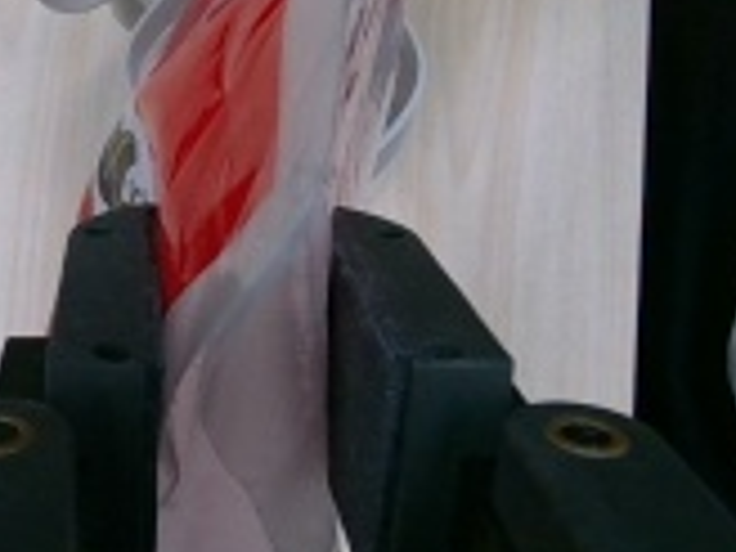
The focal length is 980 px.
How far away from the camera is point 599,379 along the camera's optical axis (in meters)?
0.369

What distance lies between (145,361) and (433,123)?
0.305 m

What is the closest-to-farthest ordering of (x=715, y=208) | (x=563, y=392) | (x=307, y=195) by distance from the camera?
(x=307, y=195) → (x=563, y=392) → (x=715, y=208)

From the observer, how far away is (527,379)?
0.367 meters

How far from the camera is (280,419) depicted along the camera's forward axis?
0.101 m

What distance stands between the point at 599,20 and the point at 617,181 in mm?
61

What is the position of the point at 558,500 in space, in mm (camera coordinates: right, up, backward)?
(13, -16, -73)

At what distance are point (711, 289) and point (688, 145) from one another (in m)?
0.063

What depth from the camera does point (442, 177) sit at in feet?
1.229

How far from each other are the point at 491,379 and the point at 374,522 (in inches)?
0.70

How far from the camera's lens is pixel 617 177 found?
0.379m

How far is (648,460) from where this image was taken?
0.079m

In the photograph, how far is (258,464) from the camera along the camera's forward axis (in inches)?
3.95

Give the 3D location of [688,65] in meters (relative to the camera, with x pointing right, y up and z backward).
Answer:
(0.136, 0.092, -0.463)

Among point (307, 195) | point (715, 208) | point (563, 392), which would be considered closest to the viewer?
point (307, 195)

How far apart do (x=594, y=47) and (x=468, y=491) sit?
1.059 feet

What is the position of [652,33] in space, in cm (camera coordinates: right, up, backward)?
(12.2, 10.8, -46.7)

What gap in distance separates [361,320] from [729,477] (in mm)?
380

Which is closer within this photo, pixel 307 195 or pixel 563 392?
pixel 307 195

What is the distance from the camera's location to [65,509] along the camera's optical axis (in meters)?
0.066

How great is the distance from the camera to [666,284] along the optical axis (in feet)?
1.475

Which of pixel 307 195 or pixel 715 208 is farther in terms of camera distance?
pixel 715 208
